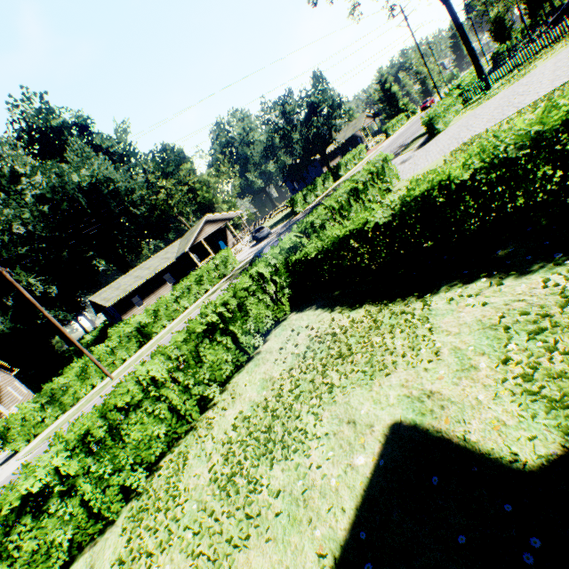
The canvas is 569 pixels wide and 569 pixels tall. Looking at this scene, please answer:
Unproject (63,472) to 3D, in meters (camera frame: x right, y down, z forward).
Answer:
(-4.23, 3.60, 5.44)

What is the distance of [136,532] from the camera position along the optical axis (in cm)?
539

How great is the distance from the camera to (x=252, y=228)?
221ft

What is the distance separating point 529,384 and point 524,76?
24746mm

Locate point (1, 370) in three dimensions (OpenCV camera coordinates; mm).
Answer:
(-29175, 8840, 29312)

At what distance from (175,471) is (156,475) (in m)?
0.80

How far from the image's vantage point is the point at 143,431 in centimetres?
666

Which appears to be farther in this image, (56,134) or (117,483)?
(56,134)

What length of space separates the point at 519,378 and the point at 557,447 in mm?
872

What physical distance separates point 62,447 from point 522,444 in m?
7.77

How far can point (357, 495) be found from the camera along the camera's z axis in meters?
3.49

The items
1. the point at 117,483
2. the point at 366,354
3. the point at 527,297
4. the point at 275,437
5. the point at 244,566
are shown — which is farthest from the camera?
the point at 117,483

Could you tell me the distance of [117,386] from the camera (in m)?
7.11

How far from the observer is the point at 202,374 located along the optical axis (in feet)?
25.4

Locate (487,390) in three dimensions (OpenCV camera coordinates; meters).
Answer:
(2.47, 1.29, 3.46)

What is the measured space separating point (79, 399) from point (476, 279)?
79.2ft

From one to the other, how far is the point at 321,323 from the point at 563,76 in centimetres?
1486

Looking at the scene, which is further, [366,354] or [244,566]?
[366,354]

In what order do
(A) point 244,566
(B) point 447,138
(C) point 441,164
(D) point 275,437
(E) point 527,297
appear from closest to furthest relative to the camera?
(A) point 244,566, (E) point 527,297, (D) point 275,437, (C) point 441,164, (B) point 447,138

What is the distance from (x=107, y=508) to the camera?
6.07 metres

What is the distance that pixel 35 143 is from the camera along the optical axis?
1906 inches

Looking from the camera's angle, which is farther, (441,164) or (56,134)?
(56,134)

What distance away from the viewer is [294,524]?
3674 millimetres
